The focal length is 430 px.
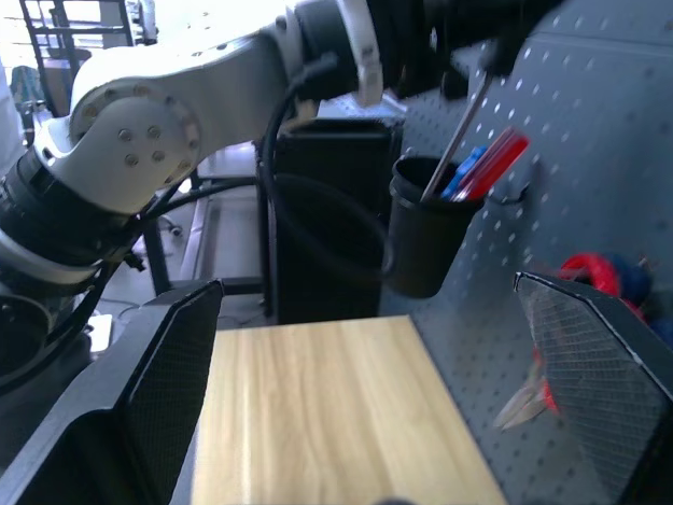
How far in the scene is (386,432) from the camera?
0.454 meters

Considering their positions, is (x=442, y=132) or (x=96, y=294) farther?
(x=442, y=132)

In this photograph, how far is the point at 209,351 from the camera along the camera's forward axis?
0.311ft

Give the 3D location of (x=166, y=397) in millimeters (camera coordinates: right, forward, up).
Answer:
(-29, 72, -25)

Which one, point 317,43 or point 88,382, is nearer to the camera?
point 88,382

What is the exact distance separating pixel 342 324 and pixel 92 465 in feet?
1.814

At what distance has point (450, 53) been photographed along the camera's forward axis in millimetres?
195

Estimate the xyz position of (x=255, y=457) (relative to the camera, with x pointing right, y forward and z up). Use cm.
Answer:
(-8.1, 42.2, -20.5)

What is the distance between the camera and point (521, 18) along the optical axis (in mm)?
192

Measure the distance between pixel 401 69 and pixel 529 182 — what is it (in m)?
0.199

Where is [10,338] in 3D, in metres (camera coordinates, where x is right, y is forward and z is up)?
(-0.174, 0.223, -0.046)

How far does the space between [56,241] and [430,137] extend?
45.5 centimetres

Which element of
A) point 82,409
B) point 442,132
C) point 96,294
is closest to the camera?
point 82,409

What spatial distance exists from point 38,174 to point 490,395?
40.8 centimetres

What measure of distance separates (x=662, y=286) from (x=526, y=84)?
189mm

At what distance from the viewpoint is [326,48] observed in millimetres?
179

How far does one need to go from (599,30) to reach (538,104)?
64 millimetres

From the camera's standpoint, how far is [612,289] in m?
0.249

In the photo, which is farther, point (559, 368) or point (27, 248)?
point (27, 248)

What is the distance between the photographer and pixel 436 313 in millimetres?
538

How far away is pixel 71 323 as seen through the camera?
248 millimetres

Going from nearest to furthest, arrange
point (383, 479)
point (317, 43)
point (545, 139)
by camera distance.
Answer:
point (317, 43) < point (545, 139) < point (383, 479)

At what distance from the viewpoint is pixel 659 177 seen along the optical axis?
0.236 metres
